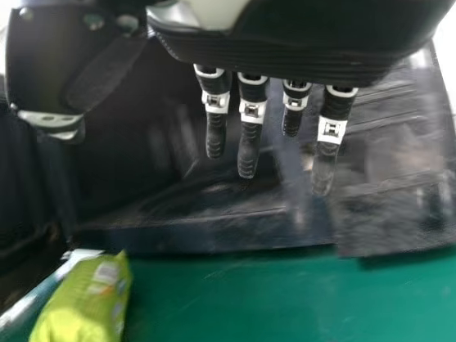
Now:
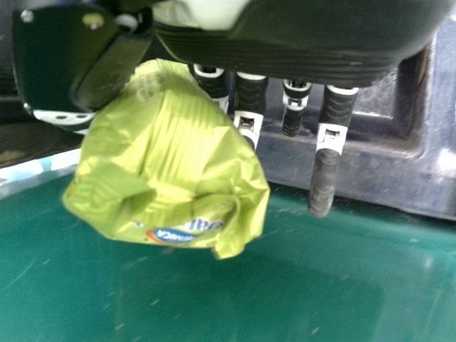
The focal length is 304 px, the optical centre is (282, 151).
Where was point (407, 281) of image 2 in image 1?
[277, 315]
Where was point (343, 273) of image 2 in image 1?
[234, 320]
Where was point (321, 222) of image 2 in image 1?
[232, 278]
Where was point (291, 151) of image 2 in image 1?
[202, 229]
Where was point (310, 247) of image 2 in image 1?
[219, 304]
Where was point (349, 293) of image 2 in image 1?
[234, 334]
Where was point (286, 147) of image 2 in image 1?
[198, 227]
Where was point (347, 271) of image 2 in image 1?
[237, 317]
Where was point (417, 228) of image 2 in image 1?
[308, 260]
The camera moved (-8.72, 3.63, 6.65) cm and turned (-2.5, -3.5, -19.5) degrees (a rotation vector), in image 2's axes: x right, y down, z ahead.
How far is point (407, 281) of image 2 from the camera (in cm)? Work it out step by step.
Same point in image 1: (277, 315)
Lens distortion: too large to triangulate
Depth ≈ 13.2 cm
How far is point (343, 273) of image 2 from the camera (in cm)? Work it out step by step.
Same point in image 1: (234, 320)
Lens distortion: too large to triangulate
Depth ≈ 13.7 cm
